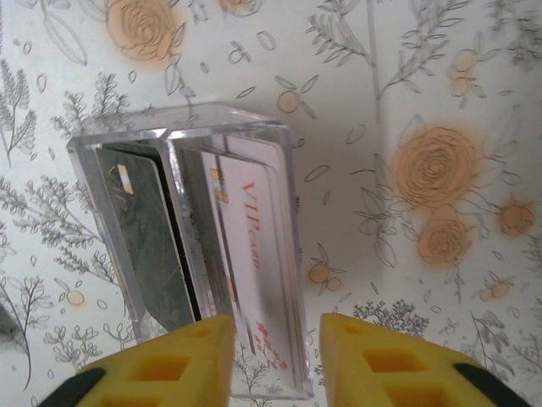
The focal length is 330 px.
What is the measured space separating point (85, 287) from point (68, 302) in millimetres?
14

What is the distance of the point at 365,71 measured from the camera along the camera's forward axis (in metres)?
0.140

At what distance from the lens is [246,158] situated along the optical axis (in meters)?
0.091

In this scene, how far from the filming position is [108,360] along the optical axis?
0.067 metres

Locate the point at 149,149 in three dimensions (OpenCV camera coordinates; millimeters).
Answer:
(-38, -16, 100)

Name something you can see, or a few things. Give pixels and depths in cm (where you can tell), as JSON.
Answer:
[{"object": "pale card", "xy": [254, 236]}, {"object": "dark grey card", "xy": [147, 246], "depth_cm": 12.1}, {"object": "clear plastic tray", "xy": [181, 123]}]

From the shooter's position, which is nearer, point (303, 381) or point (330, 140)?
point (303, 381)

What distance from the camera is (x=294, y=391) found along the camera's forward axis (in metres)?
0.121

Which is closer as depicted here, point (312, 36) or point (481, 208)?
point (312, 36)

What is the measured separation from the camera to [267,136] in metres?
0.085

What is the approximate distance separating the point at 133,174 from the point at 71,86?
59 millimetres

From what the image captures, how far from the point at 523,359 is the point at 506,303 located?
0.052 m

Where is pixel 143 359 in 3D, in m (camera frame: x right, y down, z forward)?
(-0.027, 0.033, 0.069)

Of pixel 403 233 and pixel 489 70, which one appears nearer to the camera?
pixel 489 70

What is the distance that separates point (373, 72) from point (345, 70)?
0.012 meters

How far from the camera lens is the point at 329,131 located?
148 millimetres

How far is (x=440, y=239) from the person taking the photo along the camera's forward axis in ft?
0.567

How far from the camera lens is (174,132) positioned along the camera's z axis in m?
0.092
